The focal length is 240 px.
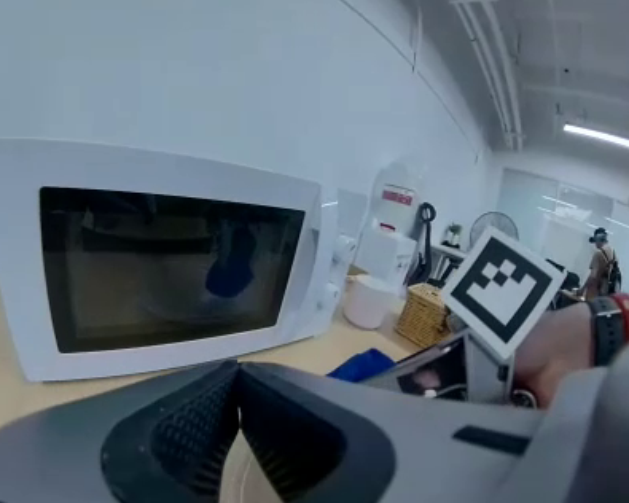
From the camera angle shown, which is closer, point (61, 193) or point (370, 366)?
point (61, 193)

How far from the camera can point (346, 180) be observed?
4.792 feet

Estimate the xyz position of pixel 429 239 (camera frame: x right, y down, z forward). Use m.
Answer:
(1.142, -0.111, 2.437)

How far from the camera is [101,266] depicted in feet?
0.501

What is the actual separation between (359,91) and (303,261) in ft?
4.704

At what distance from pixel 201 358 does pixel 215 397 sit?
0.729 ft

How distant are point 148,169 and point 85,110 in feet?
2.467

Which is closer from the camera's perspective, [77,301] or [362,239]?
[77,301]

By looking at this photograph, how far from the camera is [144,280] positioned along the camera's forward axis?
0.613 ft

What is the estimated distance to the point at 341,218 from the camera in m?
0.342

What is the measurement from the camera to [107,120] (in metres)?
0.524

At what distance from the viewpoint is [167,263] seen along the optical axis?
0.199m

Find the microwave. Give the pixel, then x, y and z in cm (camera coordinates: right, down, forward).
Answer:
(160, 269), at (-14.4, 1.9, 19.5)

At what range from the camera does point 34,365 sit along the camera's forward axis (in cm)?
11.9

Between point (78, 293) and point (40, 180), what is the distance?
105 millimetres

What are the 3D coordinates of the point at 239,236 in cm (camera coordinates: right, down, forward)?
(-7.8, -1.6, 24.5)

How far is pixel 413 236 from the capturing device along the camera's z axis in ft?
7.976

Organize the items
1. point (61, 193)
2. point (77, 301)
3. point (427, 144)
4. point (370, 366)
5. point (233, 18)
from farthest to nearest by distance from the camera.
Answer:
1. point (427, 144)
2. point (233, 18)
3. point (370, 366)
4. point (77, 301)
5. point (61, 193)
